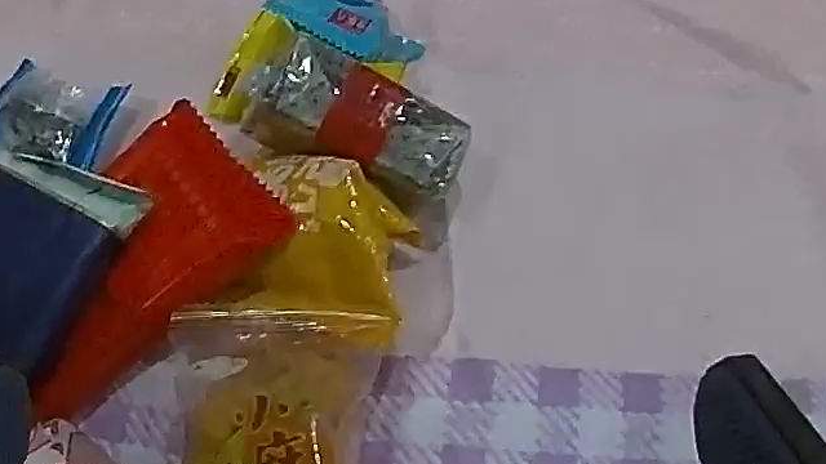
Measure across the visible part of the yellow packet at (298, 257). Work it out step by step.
Physical size ≈ 4.5 cm
Edge pixels: (290, 321), (312, 156)
Apparent size = √((312 - 290)² + (321 - 156)²) = 166 px
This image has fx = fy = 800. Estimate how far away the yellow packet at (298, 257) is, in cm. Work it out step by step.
Distance = focal length × physical size / apparent size = 800 × 4.5 / 166 = 21.7 cm
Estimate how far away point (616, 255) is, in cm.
24.1
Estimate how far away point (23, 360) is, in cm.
19.1
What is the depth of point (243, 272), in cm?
21.6
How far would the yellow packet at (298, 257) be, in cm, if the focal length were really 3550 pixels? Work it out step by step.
Distance = focal length × physical size / apparent size = 3550 × 4.5 / 166 = 96.2 cm
